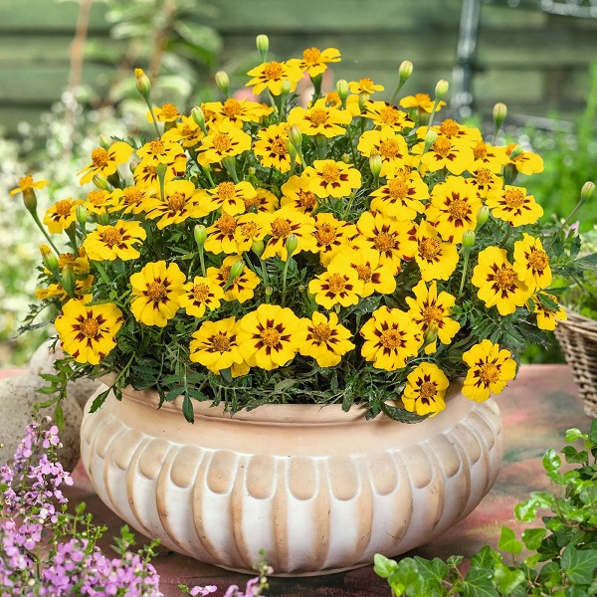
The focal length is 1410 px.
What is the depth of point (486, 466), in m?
1.047
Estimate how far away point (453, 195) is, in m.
0.989
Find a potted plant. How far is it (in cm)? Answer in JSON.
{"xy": [297, 314], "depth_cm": 98.5}
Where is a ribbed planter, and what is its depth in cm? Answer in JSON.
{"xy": [291, 480], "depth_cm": 97.0}
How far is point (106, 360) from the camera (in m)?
0.993
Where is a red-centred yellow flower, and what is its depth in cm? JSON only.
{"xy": [433, 313], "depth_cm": 95.3}
